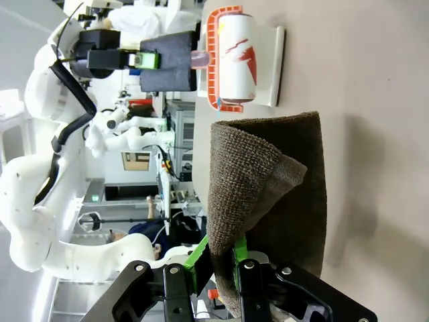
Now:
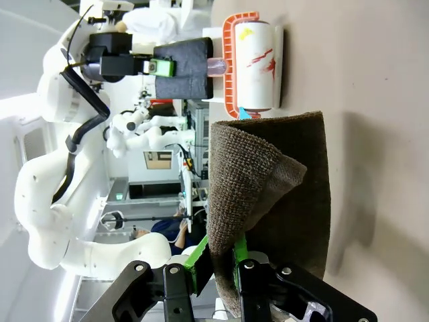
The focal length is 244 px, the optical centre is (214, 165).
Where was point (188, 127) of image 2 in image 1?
[168, 129]
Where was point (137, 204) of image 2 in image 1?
[113, 206]
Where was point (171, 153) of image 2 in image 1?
[149, 155]
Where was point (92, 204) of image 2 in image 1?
[68, 205]
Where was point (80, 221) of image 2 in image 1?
[56, 221]
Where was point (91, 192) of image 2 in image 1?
[67, 193]
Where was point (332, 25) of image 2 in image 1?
[338, 30]
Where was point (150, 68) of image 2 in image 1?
moved
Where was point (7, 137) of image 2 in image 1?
out of view
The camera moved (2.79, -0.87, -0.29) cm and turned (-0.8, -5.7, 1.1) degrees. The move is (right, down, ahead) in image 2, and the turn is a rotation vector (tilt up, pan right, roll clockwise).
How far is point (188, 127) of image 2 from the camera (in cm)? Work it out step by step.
In image 1: (168, 129)
Lens distortion: small
Without the rotation = (168, 129) rotated by (0.8, 5.7, -1.1) degrees = (192, 127)
Shift in x = 192 - 188 = 4 px, too small to triangulate
Depth by eye ≈ 230.3 cm
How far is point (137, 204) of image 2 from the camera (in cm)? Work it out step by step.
In image 1: (113, 206)
Lens distortion: too large to triangulate
Depth by eye ≈ 480.4 cm
